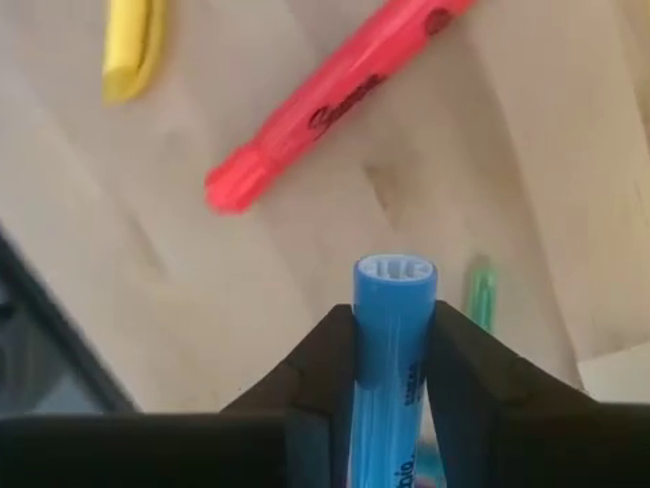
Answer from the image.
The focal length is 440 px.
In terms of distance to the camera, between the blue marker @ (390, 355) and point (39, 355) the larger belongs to point (39, 355).
